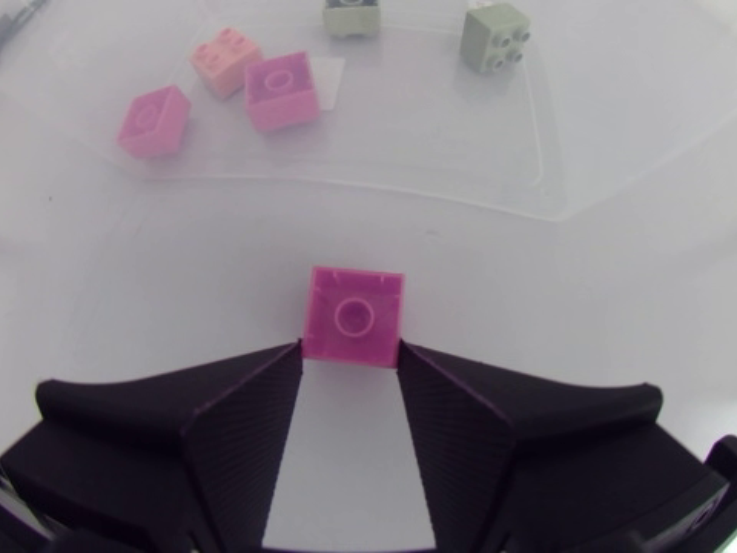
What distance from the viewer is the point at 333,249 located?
0.142m

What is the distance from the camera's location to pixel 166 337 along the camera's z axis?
0.136 m

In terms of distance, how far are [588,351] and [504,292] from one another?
49mm

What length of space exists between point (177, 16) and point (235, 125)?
163 millimetres

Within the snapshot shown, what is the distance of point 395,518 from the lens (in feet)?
0.383

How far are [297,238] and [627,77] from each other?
0.805 ft

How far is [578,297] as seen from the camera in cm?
13.4

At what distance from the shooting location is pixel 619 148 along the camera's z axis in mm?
150

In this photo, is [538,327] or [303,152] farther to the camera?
[303,152]

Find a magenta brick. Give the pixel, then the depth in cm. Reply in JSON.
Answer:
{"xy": [355, 314], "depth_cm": 11.0}

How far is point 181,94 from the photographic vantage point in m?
0.144

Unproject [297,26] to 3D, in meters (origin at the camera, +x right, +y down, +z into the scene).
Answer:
(-0.044, -0.156, 0.176)

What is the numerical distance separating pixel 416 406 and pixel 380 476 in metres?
0.058

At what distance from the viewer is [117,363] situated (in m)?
0.134

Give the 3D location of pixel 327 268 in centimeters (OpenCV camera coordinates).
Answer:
(-1.3, -0.3, 11.2)

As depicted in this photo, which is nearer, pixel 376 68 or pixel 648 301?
pixel 648 301

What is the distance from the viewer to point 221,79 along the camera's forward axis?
0.149 metres

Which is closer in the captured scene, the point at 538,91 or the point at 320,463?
the point at 320,463
